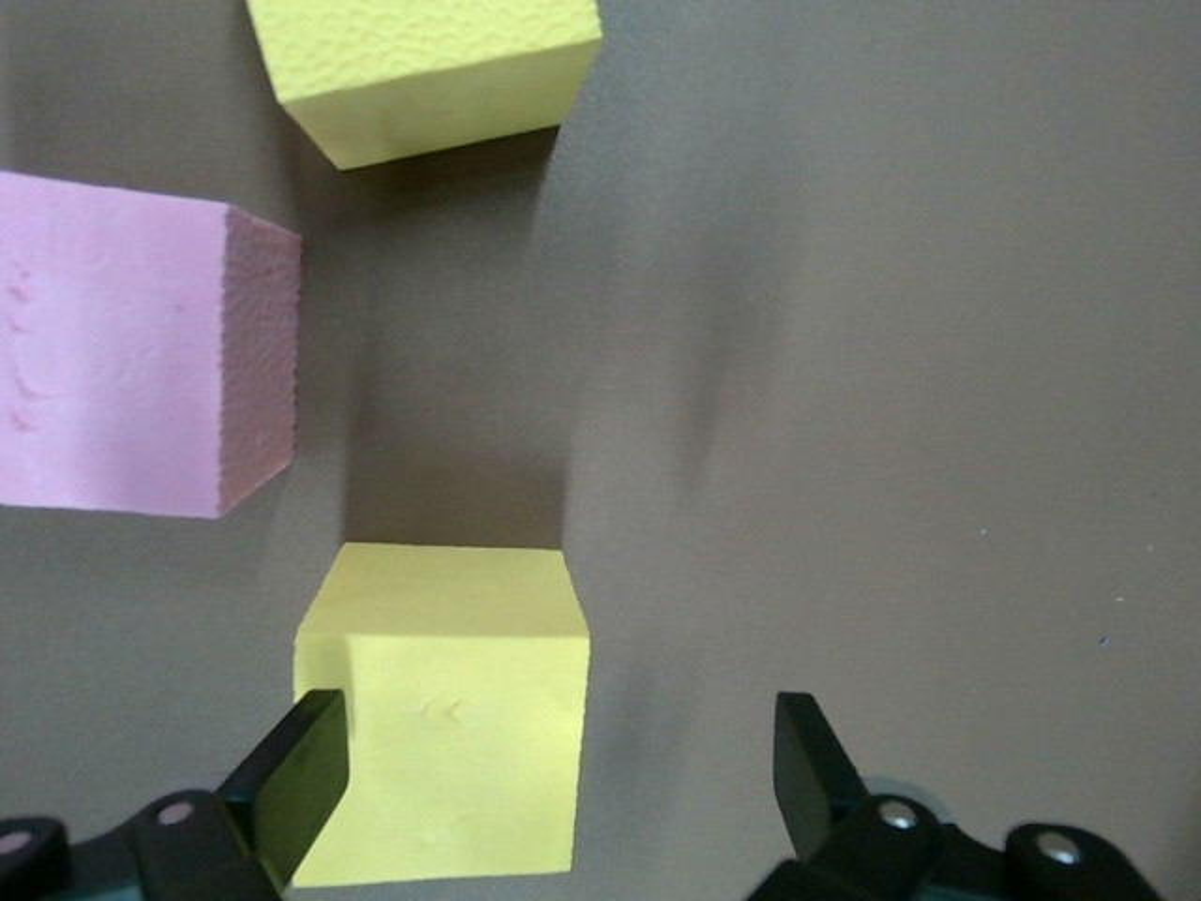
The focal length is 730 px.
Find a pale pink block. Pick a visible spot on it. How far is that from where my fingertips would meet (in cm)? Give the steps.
Where the fingertips would meet: pixel (560, 733), depth ≈ 16.4 cm
Pale pink block: pixel (141, 348), depth ≈ 13.4 cm
Ahead = object depth − fingertip depth = 13.4 − 16.4 = -3.0 cm
Right of the fingertips ≈ -7.6 cm
Down from the fingertips ≈ -8.3 cm
Straight-line distance = √(ahead² + right² + down²) = √((-3.0)² + (-7.6)² + (-8.3)²) = 11.6 cm
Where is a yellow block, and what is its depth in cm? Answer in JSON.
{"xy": [441, 723], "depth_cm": 15.7}
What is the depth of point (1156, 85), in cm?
22.2
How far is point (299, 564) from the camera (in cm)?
20.4
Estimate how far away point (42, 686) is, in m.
0.20
